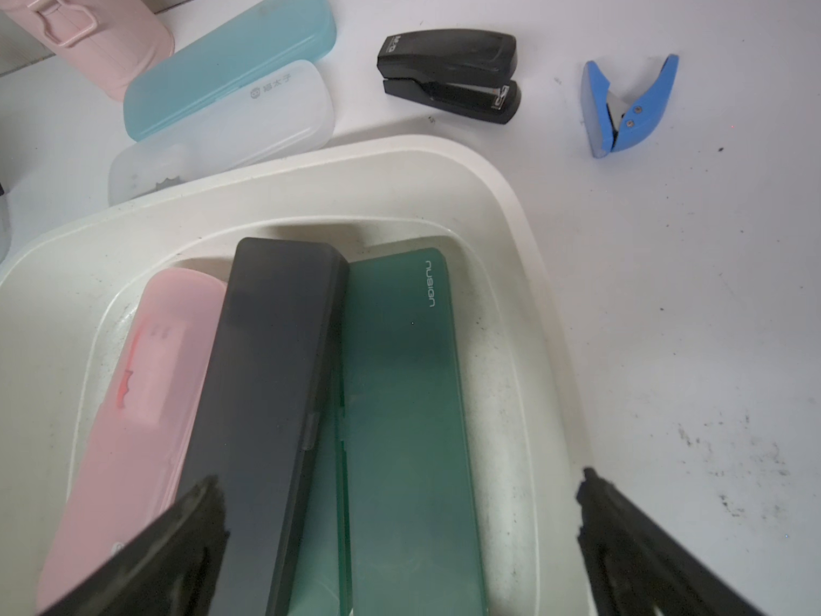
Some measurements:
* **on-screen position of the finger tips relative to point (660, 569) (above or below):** above
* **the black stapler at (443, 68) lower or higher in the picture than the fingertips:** higher
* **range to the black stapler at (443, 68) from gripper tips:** 24.6 cm
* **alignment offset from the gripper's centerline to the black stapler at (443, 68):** 3.2 cm right / 10.3 cm up
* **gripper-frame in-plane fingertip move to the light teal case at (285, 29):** 10.1 cm left / 13.8 cm up
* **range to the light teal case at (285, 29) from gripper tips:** 37.0 cm
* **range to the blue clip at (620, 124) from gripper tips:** 23.6 cm
